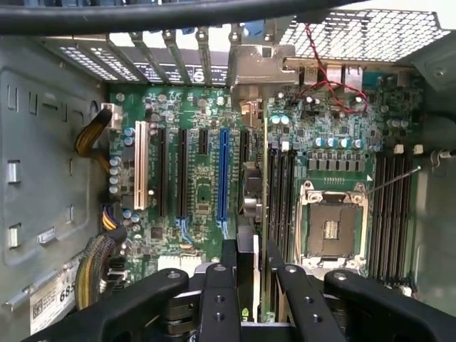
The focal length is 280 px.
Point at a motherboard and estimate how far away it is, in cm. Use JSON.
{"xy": [187, 171], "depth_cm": 28.3}
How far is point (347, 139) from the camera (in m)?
0.289
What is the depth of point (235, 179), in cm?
28.6
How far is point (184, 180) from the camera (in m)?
0.279
